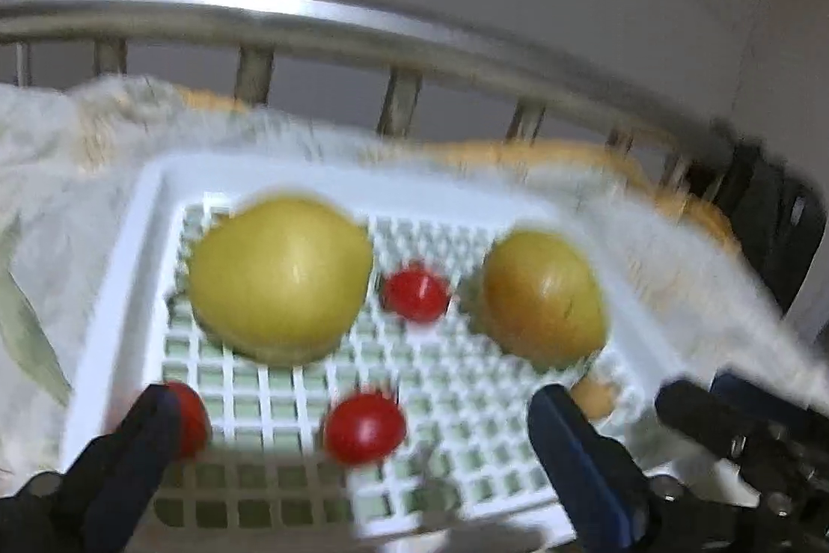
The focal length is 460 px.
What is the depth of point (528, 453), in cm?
19.1
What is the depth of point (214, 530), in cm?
13.6
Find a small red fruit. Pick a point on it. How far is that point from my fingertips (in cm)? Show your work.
Where the fingertips would meet: at (352, 381), depth: about 13.1 cm
Small red fruit: at (417, 294), depth: about 22.7 cm
Ahead = object depth - fingertip depth = 22.7 - 13.1 = 9.6 cm
Right of the fingertips: about 3.2 cm
Down from the fingertips: about -1.8 cm
Total distance = sqrt(ahead^2 + right^2 + down^2) = sqrt(9.6^2 + 3.2^2 + (-1.8)^2) = 10.3 cm
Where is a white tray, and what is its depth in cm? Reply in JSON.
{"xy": [254, 520], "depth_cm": 14.3}
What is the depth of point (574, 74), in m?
0.409
